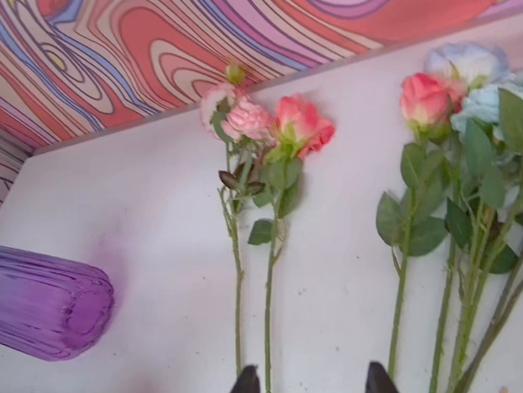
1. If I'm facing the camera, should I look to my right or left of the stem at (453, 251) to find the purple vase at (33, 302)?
right
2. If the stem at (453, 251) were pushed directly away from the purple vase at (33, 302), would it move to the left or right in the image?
right
